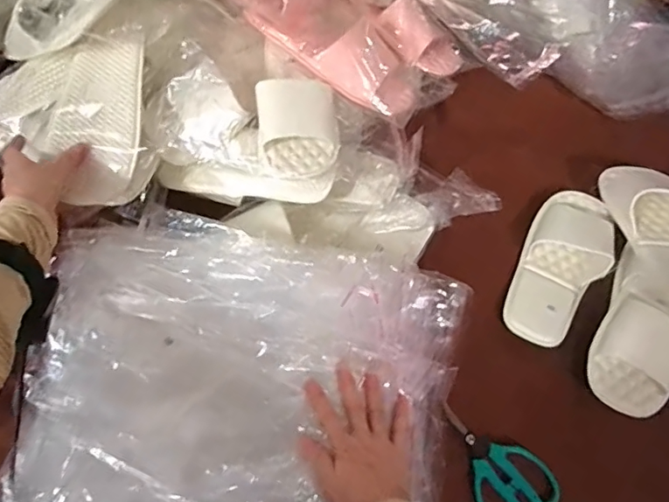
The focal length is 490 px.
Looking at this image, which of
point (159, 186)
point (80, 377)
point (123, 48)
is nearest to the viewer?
point (80, 377)

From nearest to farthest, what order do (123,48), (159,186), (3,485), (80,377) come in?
(3,485)
(80,377)
(123,48)
(159,186)

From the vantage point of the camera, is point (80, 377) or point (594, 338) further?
point (594, 338)

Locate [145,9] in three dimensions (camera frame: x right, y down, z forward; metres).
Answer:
(-0.221, -0.283, 0.577)

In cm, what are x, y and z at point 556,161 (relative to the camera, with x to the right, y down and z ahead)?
(32.8, -13.2, 72.6)

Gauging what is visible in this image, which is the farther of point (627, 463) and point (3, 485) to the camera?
point (627, 463)

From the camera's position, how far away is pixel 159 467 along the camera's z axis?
1.603 ft

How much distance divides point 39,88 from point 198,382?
0.398 m

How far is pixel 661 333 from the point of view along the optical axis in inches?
22.72

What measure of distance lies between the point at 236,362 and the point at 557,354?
1.247 feet

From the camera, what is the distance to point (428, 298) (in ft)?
1.722

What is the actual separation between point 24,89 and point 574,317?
2.386 feet

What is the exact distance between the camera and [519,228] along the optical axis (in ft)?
2.218

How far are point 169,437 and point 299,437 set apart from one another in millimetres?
134

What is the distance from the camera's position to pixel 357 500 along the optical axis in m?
0.486

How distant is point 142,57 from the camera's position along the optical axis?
0.589 meters

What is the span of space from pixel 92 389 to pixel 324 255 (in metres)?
0.282

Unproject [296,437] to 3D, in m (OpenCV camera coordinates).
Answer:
(-0.040, 0.200, 0.525)

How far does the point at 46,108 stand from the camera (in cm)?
57.6

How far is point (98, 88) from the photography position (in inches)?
23.04

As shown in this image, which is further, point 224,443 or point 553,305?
point 553,305

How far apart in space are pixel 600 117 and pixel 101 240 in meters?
0.741

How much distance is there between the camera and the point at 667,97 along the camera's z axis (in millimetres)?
773
